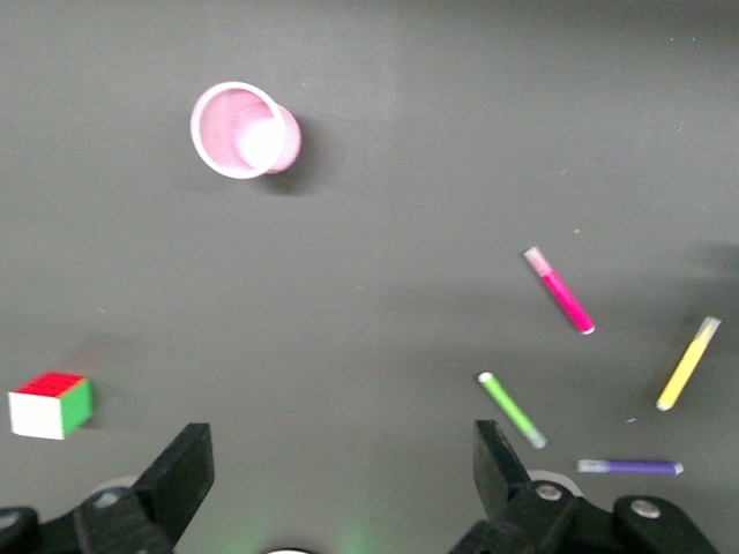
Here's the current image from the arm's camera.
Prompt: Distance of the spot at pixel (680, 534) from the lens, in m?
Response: 0.090m.

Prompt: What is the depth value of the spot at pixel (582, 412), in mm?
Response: 593mm.

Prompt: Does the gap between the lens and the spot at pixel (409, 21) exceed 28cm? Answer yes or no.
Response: Yes.

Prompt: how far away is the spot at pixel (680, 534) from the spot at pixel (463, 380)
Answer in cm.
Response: 51.0cm.

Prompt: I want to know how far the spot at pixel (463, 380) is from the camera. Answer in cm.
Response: 59.0cm.

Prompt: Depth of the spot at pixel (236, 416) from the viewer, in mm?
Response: 620mm.

